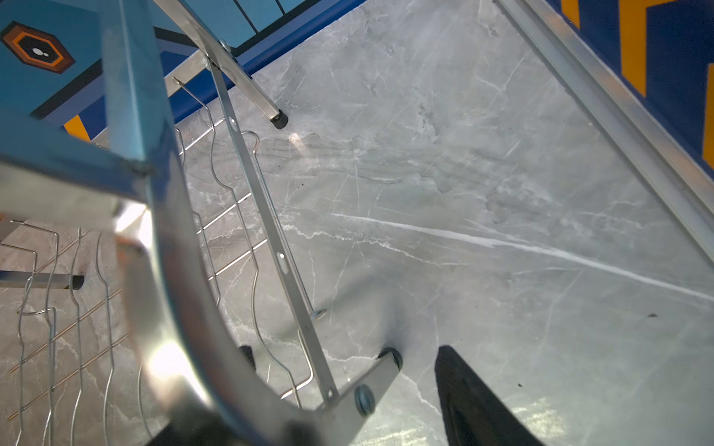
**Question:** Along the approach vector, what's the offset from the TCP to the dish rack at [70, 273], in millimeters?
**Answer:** 180

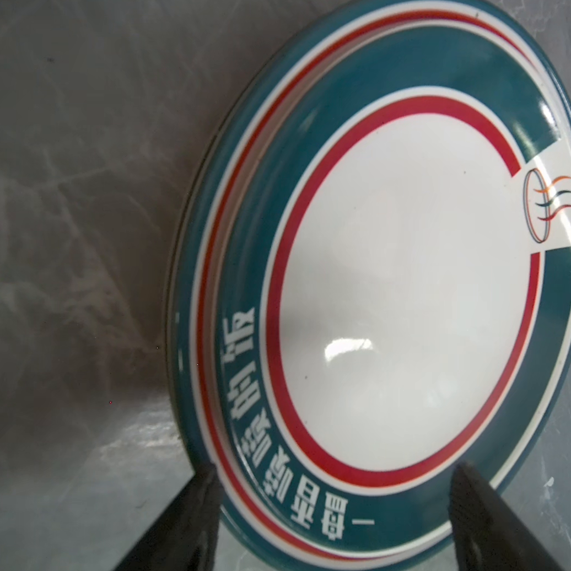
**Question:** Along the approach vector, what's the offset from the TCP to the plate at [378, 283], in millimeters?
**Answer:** 59

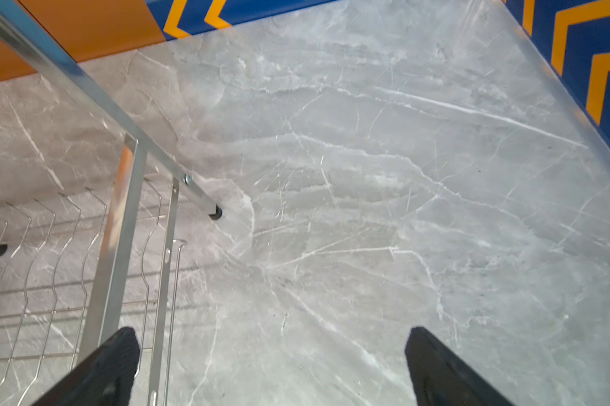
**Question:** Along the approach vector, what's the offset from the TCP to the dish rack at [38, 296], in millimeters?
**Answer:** 174

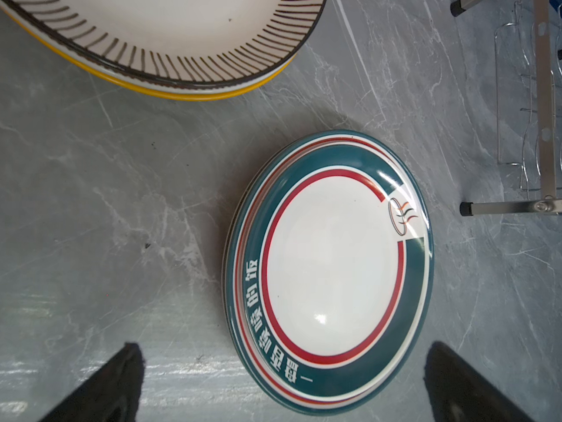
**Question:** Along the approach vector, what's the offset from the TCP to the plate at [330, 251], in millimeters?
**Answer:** 128

